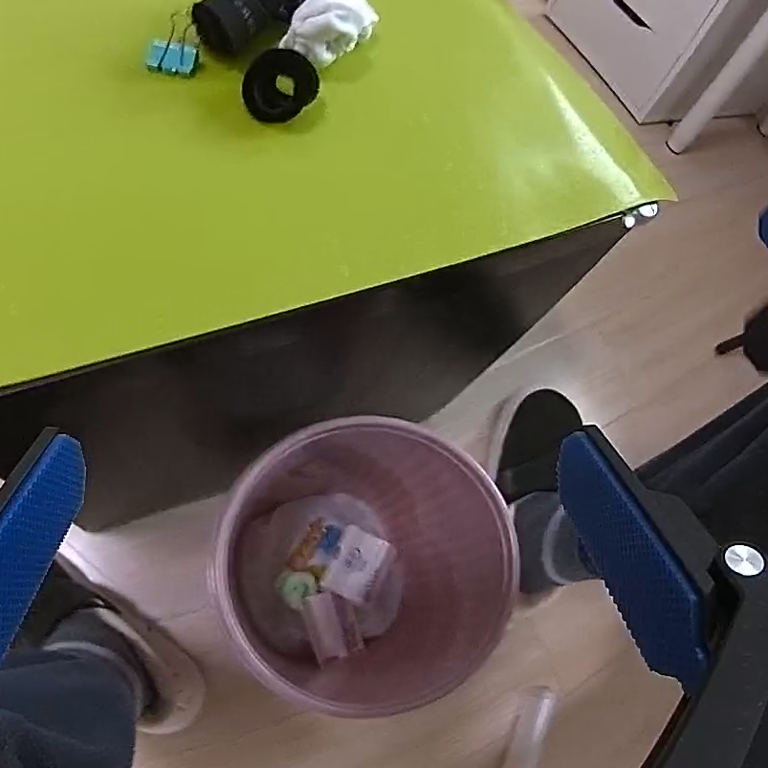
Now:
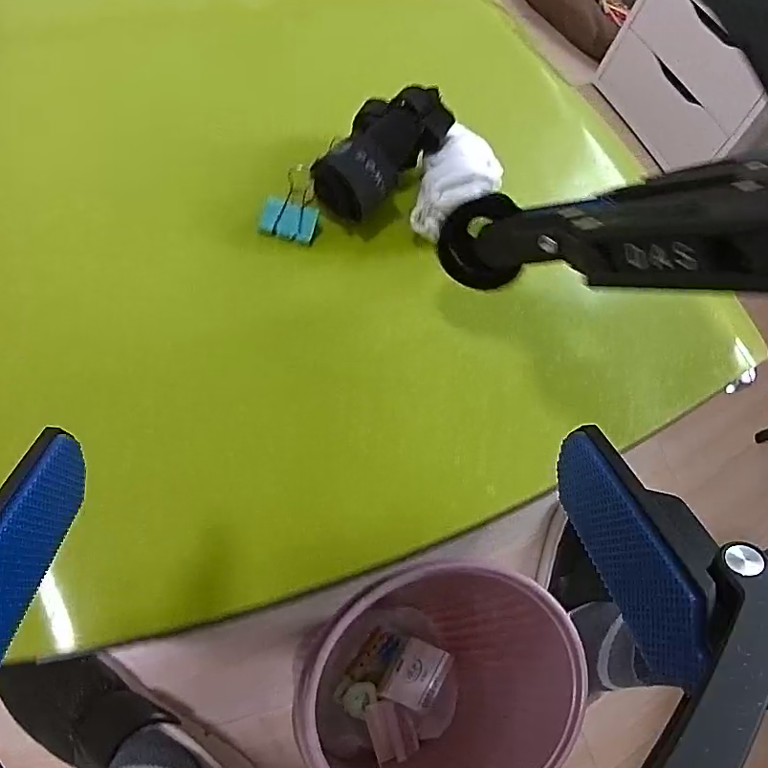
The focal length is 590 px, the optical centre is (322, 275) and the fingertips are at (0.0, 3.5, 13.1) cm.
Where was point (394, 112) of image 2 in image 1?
out of view
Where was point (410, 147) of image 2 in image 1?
out of view
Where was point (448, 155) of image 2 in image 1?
out of view
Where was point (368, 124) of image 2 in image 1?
out of view
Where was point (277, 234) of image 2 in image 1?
[162, 69]
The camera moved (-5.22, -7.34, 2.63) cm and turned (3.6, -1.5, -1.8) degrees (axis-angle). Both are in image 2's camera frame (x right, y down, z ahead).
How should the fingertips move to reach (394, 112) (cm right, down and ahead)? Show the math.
In image 1: out of view, so can't triangulate
Depth by eye ≈ 27.9 cm
Right of the camera ≈ 3.5 cm
Down from the camera ≈ -8.0 cm
From the fingertips = (right, down, depth) − fingertips = (3.5, -8.0, 27.9) − (0.0, 3.5, 13.1) = (3.5, -11.5, 14.8) cm
Between the fingers? no
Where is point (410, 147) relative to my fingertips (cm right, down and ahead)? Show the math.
In image 1: out of view, so can't triangulate
Depth by eye ≈ 28.2 cm
Right of the camera ≈ 4.3 cm
Down from the camera ≈ -6.3 cm
From the fingertips = (right, down, depth) − fingertips = (4.3, -6.3, 28.2) − (0.0, 3.5, 13.1) = (4.3, -9.8, 15.1) cm
Between the fingers? no
